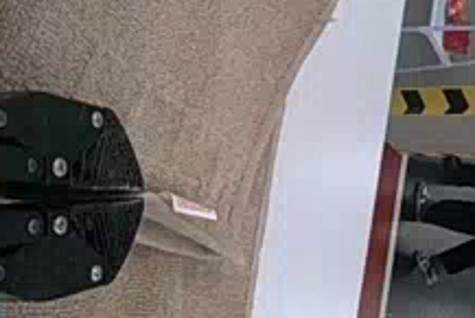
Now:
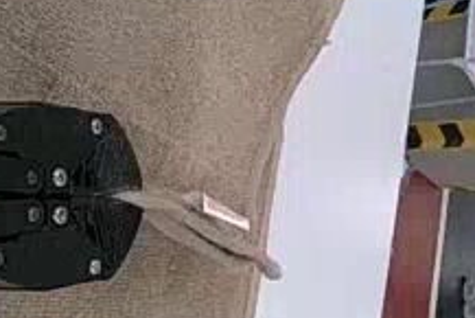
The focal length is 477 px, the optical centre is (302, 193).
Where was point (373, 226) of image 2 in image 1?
[359, 190]
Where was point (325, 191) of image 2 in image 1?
[320, 156]
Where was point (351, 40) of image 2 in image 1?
[346, 8]
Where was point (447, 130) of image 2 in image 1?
[409, 97]
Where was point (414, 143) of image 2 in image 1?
hidden
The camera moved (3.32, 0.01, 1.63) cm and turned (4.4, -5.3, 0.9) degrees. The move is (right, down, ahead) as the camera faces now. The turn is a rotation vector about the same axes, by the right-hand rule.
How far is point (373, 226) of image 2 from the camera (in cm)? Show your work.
Same point in image 1: (359, 190)
Lens distortion: small
With the camera's turn undone = (359, 190) rotated by (-4.4, 5.3, -0.9) degrees = (405, 226)
Parallax in x = 405 − 373 = 32 px
Pixels from centre = 405 − 302 = 103 px
Depth = (focal length × move right − pixels from centre × move ahead) ÷ parallax = (477 × 3.32 − 103 × 1.63) ÷ 32 = (1583.64 − 167.89) ÷ 32 = 1415.75 ÷ 32 = 44.2 cm
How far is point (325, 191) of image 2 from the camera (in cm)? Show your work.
Same point in image 1: (320, 156)
Lens distortion: small
With the camera's turn undone = (320, 156) rotated by (-4.4, 5.3, -0.9) degrees = (364, 192)
Parallax in x = 364 − 325 = 39 px
Pixels from centre = 364 − 302 = 62 px
Depth = (focal length × move right − pixels from centre × move ahead) ÷ parallax = (477 × 3.32 − 62 × 1.63) ÷ 39 = (1583.64 − 101.06) ÷ 39 = 1482.58 ÷ 39 = 38.0 cm
